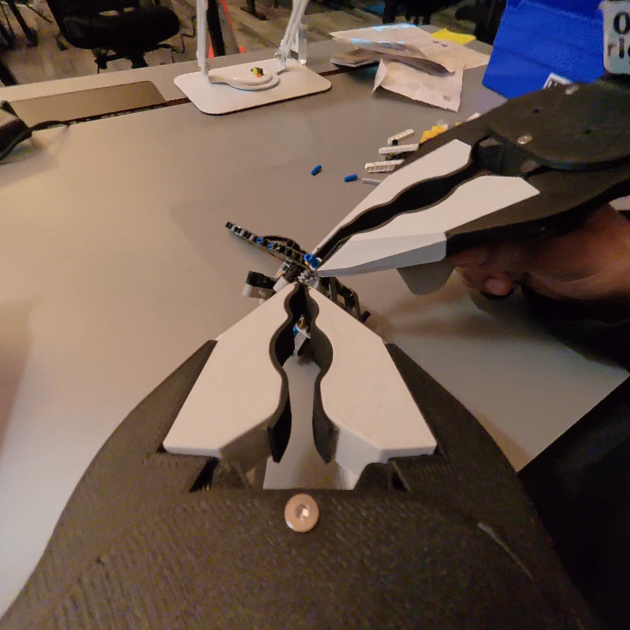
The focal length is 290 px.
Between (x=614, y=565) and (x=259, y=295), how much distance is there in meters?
0.24

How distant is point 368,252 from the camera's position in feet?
0.47

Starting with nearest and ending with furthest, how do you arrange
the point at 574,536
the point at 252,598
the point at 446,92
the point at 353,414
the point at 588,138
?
the point at 252,598, the point at 353,414, the point at 588,138, the point at 574,536, the point at 446,92

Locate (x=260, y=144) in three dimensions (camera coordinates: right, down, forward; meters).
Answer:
(-0.072, -0.218, 0.370)

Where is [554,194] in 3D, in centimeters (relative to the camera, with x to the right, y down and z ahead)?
(9.8, -4.9, 12.1)

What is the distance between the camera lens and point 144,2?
1.62 metres

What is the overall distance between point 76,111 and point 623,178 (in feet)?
1.95

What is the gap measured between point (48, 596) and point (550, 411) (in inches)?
9.72

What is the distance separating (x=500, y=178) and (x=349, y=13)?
193.30 inches

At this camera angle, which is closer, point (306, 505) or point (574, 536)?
point (306, 505)

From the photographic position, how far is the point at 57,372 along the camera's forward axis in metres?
0.19

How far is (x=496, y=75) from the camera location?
480 millimetres

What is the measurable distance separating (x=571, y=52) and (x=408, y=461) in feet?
1.90

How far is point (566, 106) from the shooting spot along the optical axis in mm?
143

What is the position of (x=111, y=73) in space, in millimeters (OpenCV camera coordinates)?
(-349, -411, 483)

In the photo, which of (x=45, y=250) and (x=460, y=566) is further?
(x=45, y=250)

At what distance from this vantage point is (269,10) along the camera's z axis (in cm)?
349.4

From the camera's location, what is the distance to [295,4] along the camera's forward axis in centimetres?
41.4

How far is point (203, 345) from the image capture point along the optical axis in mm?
93

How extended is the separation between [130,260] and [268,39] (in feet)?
12.53

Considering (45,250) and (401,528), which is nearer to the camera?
(401,528)

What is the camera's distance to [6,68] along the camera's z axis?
127.3 centimetres

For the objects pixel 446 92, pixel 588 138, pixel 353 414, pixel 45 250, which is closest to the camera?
pixel 353 414
